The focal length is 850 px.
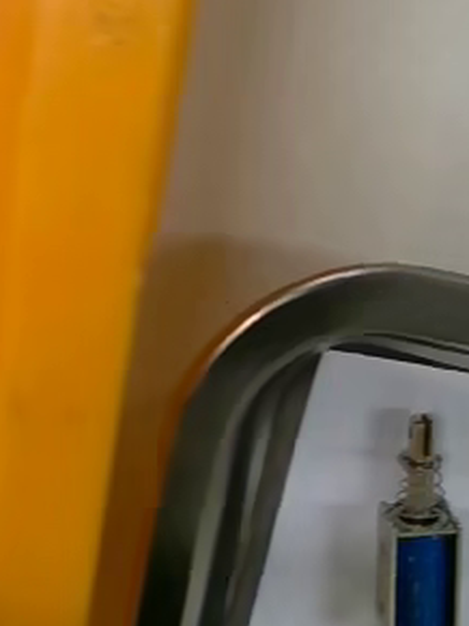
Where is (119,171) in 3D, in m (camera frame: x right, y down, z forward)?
(-0.013, -0.016, 0.099)

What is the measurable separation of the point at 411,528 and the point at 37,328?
4.08 inches

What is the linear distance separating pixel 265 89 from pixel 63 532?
9.4cm

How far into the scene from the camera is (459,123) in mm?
167

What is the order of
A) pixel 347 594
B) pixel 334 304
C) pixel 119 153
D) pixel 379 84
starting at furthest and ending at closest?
pixel 347 594 > pixel 379 84 > pixel 334 304 > pixel 119 153

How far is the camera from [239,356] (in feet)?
0.476

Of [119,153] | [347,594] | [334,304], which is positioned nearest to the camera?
[119,153]

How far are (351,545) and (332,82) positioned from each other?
9.9cm

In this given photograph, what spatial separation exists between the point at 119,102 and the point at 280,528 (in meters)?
0.115

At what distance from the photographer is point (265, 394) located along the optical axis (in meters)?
0.170

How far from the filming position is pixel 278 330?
0.473 ft

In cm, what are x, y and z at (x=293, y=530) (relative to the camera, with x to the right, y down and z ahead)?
(1.3, 4.8, 18.5)

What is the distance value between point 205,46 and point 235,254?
40 millimetres

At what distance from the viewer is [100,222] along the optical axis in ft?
0.328

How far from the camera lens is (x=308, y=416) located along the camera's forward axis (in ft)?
0.583

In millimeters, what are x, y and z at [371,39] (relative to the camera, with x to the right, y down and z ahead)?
(26, -52, 162)

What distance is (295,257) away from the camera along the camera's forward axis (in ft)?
0.563

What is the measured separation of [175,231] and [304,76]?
39 mm

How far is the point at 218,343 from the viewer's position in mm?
145

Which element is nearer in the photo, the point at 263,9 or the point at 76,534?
the point at 76,534

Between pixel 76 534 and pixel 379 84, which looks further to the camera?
pixel 379 84

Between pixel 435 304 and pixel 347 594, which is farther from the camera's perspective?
pixel 347 594

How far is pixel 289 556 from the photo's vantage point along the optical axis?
186 millimetres
